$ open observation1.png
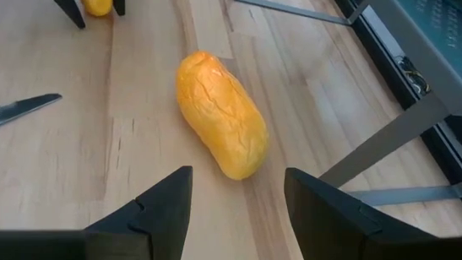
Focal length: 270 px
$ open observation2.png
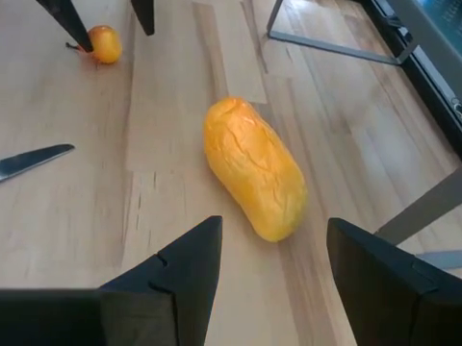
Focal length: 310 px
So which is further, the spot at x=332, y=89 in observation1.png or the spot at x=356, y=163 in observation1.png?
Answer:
The spot at x=332, y=89 in observation1.png
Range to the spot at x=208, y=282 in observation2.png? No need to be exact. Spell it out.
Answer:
Eight centimetres
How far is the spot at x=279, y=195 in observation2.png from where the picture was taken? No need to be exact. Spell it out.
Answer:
Twenty-one centimetres
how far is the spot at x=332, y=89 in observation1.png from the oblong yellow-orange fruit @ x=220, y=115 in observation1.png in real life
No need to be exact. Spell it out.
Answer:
Twenty-one centimetres
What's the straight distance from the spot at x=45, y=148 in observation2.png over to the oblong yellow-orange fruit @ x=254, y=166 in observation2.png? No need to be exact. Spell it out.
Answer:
Fifteen centimetres
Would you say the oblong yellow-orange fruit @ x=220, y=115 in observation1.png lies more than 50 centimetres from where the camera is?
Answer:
No
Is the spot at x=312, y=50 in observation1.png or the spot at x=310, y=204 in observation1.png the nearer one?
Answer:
The spot at x=310, y=204 in observation1.png
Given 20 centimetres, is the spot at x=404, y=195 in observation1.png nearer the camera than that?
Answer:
No
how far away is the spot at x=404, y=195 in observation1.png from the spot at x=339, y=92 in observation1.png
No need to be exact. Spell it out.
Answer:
Fourteen centimetres
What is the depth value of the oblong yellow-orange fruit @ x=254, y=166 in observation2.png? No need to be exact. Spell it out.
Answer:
Twenty-two centimetres
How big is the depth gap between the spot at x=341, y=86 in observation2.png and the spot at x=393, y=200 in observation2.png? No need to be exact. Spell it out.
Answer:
Nine centimetres
